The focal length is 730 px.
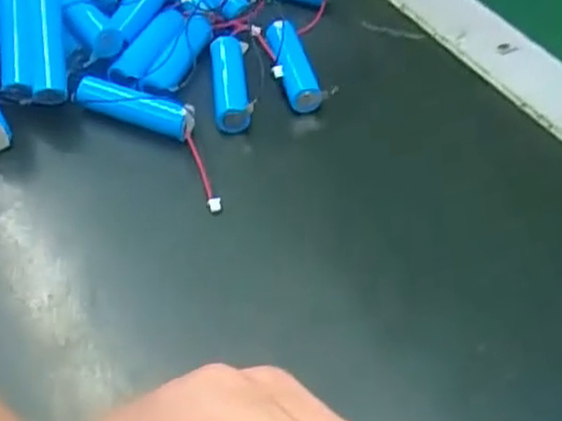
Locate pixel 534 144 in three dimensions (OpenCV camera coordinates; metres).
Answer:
(0.112, -0.029, 0.323)

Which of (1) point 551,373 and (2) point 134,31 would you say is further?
(2) point 134,31

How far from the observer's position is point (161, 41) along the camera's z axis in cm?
32.9

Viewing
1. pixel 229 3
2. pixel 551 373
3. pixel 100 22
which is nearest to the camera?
pixel 551 373

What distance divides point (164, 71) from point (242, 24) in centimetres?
4.8

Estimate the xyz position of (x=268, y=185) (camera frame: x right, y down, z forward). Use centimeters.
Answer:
(-0.6, -1.2, 33.3)

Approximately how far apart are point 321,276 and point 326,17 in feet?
0.426

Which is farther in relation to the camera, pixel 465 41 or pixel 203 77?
pixel 465 41

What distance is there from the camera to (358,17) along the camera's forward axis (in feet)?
1.218

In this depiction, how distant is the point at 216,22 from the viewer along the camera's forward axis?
1.123ft

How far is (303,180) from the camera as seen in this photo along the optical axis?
0.329m

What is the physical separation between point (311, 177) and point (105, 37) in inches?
4.26

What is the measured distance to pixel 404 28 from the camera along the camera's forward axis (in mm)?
363

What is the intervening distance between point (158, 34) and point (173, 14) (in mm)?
12

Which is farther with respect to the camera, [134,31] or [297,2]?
[297,2]

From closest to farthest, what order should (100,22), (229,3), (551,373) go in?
(551,373), (100,22), (229,3)

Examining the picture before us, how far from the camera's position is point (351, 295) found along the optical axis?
330mm

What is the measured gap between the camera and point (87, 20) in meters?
0.313

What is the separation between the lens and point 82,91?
0.302 metres

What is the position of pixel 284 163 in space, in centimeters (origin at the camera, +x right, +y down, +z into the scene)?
(0.1, -2.1, 33.0)

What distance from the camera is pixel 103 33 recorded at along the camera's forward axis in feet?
1.020

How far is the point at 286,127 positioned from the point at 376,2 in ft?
0.350
